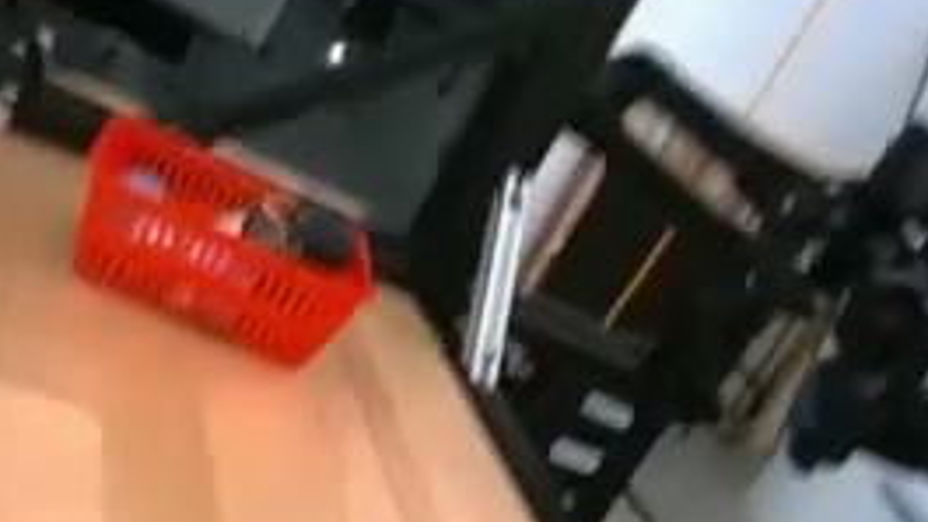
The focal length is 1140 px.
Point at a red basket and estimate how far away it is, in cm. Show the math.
Pixel: (152, 250)
Opposite edges: (93, 186), (347, 313)
Span in pixels = sqrt((347 - 93)**2 + (313 - 186)**2) = 284 px
Real span ~ 14.0 cm
Distance = focal length * real span / span in pixels = 1140 * 14.0 / 284 = 56.2 cm
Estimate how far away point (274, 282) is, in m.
0.585
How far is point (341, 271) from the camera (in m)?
0.639
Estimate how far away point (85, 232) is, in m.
0.561
